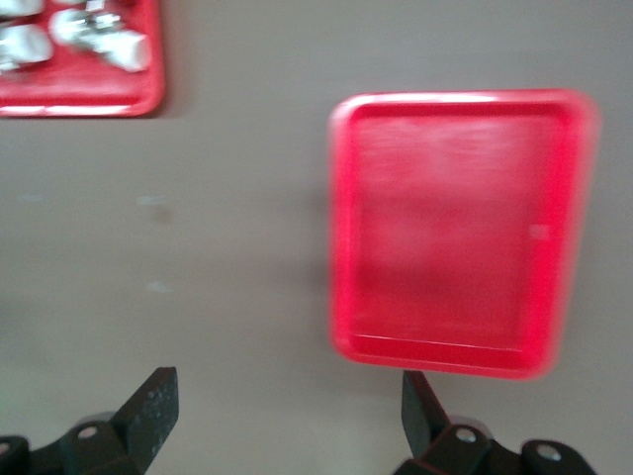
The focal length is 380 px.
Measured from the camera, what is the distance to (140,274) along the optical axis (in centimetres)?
57.9

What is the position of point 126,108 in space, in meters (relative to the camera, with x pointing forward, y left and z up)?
(0.493, 0.250, 0.170)

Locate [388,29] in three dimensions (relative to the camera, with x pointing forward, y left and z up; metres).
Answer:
(0.426, -0.078, 0.235)

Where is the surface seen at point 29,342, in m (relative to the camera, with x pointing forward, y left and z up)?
(0.665, 0.509, -0.182)

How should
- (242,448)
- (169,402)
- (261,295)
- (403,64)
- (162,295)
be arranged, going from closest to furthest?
(169,402) → (403,64) → (261,295) → (162,295) → (242,448)

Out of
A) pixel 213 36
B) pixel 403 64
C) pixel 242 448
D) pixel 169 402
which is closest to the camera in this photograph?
pixel 169 402

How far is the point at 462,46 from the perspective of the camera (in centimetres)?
41.5

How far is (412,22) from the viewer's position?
0.419 meters

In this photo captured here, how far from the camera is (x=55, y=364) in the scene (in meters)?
0.665

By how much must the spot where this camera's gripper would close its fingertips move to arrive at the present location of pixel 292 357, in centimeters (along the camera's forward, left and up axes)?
(39.5, 2.8, -11.4)

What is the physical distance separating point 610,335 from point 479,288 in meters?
0.163

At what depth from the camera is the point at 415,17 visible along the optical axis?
0.417 metres

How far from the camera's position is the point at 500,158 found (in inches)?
17.04

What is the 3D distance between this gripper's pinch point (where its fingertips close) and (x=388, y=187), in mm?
341

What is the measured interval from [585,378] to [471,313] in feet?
0.534

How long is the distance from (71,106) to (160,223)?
0.197m

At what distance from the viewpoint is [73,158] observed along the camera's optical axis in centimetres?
55.4

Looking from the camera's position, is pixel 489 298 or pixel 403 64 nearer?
pixel 403 64

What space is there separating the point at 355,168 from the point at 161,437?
1.256 ft

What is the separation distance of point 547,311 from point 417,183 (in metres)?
0.211

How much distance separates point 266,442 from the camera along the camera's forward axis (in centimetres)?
60.9

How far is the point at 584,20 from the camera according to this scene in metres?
0.386

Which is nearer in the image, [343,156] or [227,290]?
[343,156]

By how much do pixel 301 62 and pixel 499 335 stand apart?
1.370 feet

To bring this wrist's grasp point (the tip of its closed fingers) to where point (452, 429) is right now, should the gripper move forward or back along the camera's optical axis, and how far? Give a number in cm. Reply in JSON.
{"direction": "back", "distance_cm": 5.6}

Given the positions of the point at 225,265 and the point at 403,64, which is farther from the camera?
the point at 225,265

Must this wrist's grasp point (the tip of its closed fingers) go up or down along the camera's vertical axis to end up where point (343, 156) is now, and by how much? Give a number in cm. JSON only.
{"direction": "up", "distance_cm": 15.4}
